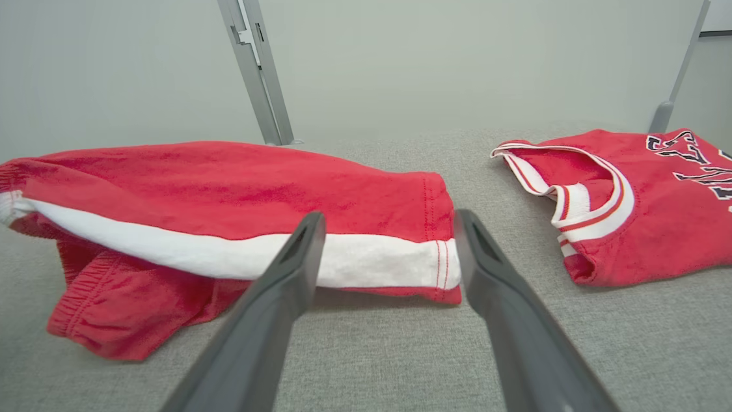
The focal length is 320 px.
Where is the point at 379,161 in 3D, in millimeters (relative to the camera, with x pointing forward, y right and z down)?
(373, 16, -51)

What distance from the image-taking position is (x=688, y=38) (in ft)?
2.188

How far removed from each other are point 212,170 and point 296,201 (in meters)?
0.071

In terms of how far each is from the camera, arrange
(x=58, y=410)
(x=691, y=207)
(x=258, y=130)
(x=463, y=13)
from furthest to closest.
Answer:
(x=258, y=130) > (x=463, y=13) > (x=691, y=207) > (x=58, y=410)

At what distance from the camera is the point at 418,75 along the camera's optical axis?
710 mm

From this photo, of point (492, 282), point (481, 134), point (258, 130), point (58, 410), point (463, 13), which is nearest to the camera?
point (492, 282)

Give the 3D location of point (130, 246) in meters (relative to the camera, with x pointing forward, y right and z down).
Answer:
(0.194, -0.141, 0.024)

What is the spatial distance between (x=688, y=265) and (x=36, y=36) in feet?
3.592

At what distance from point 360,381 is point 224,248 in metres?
0.112

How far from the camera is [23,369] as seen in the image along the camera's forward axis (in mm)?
206

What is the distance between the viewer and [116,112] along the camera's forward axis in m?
0.751

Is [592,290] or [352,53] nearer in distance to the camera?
[592,290]

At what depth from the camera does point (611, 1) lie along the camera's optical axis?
0.627 meters

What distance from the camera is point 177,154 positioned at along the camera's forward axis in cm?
24.7

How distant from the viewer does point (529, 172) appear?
0.959 feet

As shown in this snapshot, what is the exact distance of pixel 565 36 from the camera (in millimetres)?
667

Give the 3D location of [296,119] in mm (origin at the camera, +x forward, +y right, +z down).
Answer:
(768, -166, -207)

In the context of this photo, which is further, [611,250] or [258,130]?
[258,130]

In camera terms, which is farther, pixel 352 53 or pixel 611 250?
pixel 352 53

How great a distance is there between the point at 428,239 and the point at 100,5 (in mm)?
821

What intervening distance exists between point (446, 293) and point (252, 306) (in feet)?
0.510

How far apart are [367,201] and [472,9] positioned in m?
0.603

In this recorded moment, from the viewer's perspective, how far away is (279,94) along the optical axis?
73.4 centimetres
